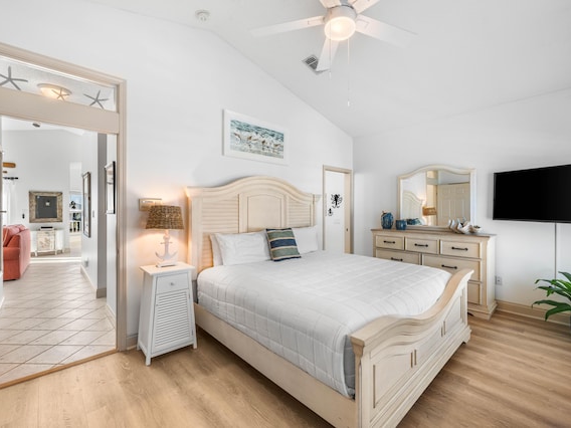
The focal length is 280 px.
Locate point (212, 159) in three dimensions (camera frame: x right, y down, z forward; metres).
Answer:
(-0.85, -0.65, 3.36)

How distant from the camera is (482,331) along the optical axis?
9.50 ft

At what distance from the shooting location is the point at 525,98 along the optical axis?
320 centimetres

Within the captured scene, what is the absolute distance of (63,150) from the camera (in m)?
8.12

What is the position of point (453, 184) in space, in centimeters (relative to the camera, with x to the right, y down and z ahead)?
(237, -42, 383)

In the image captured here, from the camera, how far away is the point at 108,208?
11.6 ft

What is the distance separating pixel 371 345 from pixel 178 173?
8.41 feet

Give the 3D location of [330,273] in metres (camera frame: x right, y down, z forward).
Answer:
(0.40, 0.53, 2.47)

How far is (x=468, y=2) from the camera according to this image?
225 cm

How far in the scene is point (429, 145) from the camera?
13.5 ft

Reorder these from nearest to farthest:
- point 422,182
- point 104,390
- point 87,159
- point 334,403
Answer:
point 334,403, point 104,390, point 422,182, point 87,159

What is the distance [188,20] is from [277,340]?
128 inches

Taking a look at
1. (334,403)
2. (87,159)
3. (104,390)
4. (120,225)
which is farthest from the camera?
(87,159)

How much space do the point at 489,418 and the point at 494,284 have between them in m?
2.35

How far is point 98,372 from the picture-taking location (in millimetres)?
2327

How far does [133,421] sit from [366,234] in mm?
4170

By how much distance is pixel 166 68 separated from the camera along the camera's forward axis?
117 inches

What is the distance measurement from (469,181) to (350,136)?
2.18 metres

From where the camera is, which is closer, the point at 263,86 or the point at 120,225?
the point at 120,225

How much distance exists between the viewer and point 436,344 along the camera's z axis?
6.82ft

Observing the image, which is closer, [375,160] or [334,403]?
[334,403]

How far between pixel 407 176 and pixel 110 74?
12.9ft

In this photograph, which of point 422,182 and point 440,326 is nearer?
point 440,326
